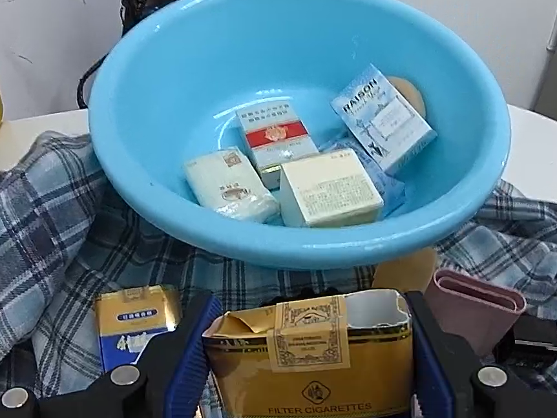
(1) If this photo were flipped vertically, which side would the light blue Raison pack located at (384,128) be on, right or left?
Solution: right
(2) Towing the light blue Raison pack located at (384,128) and the gold Liqun cigarette pack located at (316,406) away from the lens together, is the light blue Raison pack located at (384,128) the trailing one?
Solution: no
(3) Scanning this photo from bottom to top, which of the gold Liqun cigarette pack located at (316,406) or the light blue Raison pack located at (384,128) do you reach last?
Solution: the light blue Raison pack
(4) Would panning the wrist camera slightly left bring the basin located at (155,122) nearer the image centre?
Solution: yes
